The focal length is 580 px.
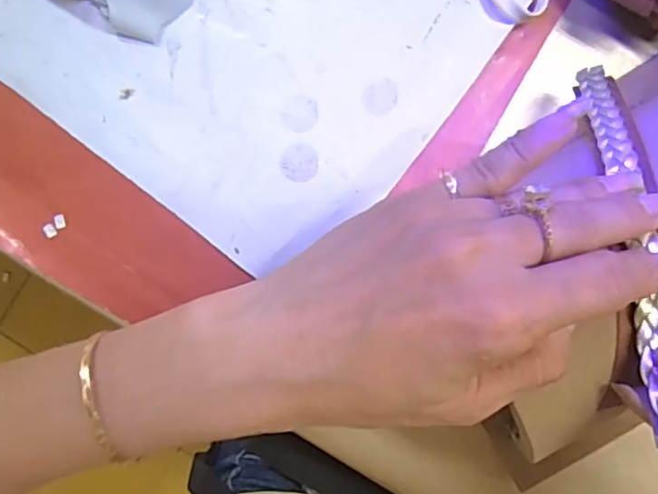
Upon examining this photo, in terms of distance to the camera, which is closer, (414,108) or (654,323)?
(654,323)

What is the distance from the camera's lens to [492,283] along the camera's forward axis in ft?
0.522

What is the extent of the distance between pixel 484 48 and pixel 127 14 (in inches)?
7.59

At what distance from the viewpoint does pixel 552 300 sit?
0.161m

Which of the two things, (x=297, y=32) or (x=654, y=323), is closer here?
(x=654, y=323)

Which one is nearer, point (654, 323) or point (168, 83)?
point (654, 323)

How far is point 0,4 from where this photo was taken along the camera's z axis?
1.056 feet

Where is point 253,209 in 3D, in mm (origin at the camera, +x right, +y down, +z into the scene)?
(-41, -21, 315)

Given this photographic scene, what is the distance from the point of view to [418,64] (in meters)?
0.312

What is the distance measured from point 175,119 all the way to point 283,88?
61 millimetres

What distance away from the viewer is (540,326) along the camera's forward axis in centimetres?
16.1

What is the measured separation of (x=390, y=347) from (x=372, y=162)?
0.160 meters

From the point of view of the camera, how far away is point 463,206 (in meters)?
0.187

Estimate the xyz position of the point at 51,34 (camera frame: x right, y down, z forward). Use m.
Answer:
(-0.155, -0.119, 0.320)

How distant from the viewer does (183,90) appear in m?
0.318

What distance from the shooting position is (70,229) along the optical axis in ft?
1.070

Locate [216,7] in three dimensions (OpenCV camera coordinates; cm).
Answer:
(-6.2, -13.4, 31.7)

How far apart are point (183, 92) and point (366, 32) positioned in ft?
0.348

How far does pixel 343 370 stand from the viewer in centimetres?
17.6

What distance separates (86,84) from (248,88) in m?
0.090

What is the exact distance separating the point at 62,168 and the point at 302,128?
13.6 centimetres
